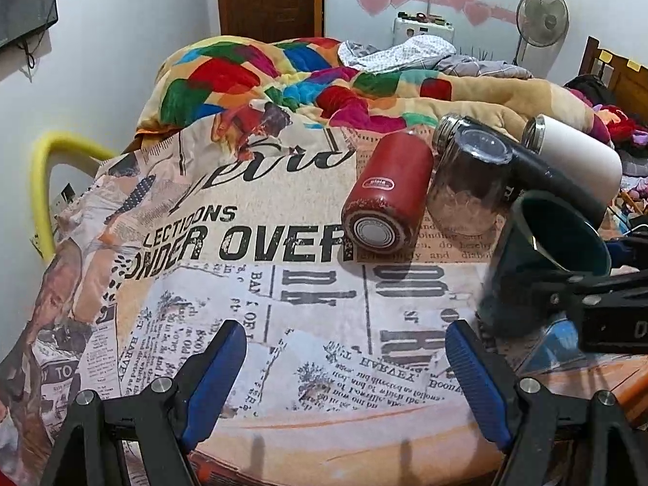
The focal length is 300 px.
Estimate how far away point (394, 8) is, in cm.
152.5
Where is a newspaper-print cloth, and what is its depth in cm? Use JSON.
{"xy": [346, 424], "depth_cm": 16.6}
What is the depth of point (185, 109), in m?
0.55
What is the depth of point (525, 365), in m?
0.18
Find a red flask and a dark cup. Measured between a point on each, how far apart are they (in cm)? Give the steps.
Red flask: pixel (384, 207), depth ≈ 20.7 cm
Dark cup: pixel (545, 238), depth ≈ 17.0 cm
Gap in the image plane ≈ 11.0 cm
Depth gap = 20.7 − 17.0 = 3.7 cm
Straight-line distance = √(gap in the image plane² + depth gap²) = √(11.0² + 3.7²) = 11.6 cm
